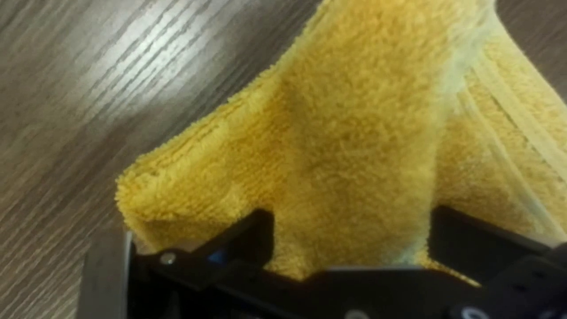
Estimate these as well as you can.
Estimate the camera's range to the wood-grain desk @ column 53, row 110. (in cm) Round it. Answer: 13 centimeters
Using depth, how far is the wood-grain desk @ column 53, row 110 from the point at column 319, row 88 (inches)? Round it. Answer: 4 inches
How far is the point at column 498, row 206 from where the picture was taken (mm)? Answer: 130 millimeters
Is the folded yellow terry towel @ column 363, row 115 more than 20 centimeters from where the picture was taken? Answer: no
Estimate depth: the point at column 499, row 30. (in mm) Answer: 119 millimeters
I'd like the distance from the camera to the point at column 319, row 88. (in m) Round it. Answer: 0.12 meters
